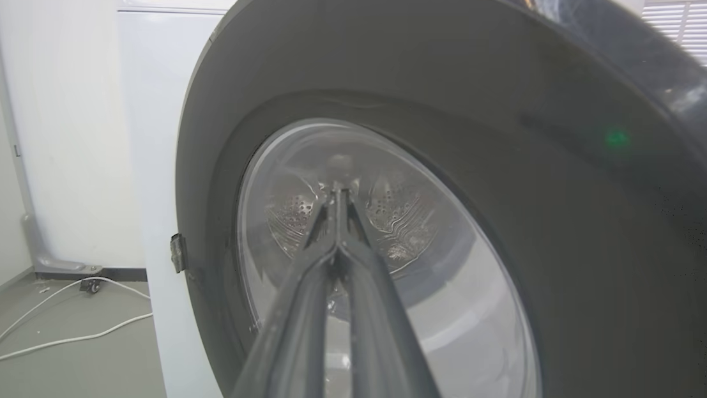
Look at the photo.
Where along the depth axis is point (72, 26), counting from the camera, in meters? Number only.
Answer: 0.779
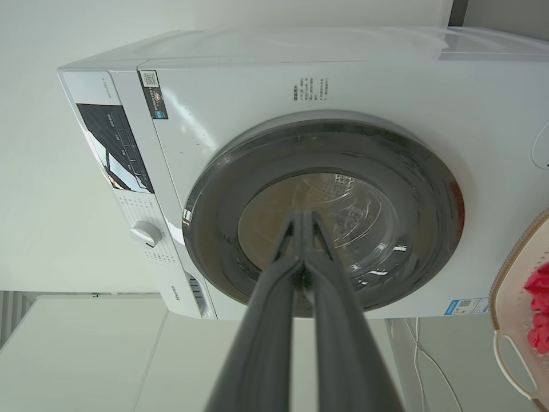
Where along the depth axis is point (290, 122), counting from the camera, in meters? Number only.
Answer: 0.370
